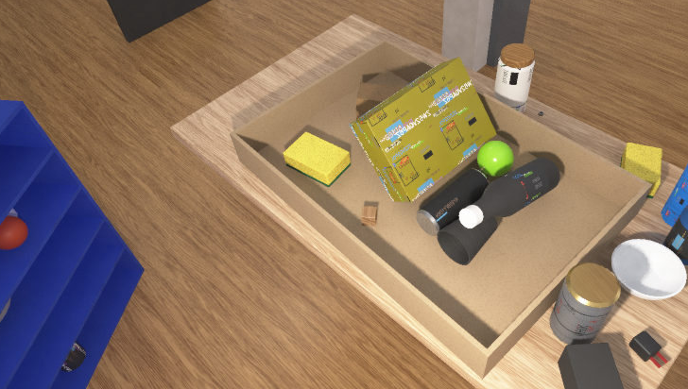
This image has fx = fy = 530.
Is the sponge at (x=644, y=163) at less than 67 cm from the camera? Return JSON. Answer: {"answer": false}
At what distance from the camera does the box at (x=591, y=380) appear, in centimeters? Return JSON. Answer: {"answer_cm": 65.4}
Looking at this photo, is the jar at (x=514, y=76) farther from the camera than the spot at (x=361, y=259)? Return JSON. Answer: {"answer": true}
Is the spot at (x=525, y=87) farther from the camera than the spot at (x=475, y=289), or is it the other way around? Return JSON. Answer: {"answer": "spot at (x=525, y=87)"}
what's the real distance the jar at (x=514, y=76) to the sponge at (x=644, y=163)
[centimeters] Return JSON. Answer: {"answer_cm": 26.9}
